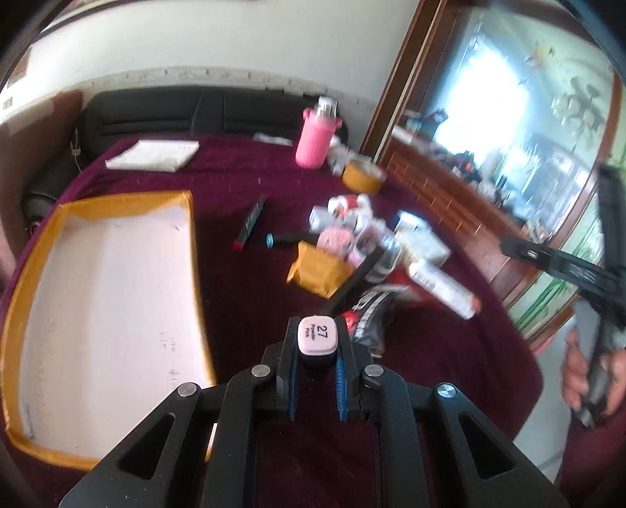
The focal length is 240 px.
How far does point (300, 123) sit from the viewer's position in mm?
1361

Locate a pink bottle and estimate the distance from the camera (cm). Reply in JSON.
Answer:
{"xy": [315, 137], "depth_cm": 52.1}

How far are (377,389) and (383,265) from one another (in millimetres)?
269

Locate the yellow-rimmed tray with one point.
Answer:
[106, 309]

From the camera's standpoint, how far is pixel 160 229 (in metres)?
0.268

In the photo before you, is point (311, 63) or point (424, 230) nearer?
point (424, 230)

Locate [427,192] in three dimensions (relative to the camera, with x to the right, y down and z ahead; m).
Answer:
(0.598, -0.380, 1.128)

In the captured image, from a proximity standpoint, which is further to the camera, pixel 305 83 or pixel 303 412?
pixel 305 83

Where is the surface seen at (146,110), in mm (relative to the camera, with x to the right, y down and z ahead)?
(-956, -882, 904)

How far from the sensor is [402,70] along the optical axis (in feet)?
3.883

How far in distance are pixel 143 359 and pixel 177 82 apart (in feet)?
5.497

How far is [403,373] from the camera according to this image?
0.236 m

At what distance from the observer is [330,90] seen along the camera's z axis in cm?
143.9

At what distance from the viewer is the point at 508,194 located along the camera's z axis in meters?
0.833

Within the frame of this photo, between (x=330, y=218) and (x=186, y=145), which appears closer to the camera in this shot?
(x=330, y=218)

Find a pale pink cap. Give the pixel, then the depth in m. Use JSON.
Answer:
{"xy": [317, 339], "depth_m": 0.093}

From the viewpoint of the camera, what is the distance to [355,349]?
0.302 ft

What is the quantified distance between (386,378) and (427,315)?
0.283m

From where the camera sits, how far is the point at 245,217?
353 mm

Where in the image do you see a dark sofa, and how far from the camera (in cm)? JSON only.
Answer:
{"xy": [196, 113], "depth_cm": 104.0}

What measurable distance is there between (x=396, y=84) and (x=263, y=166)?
57.95 inches
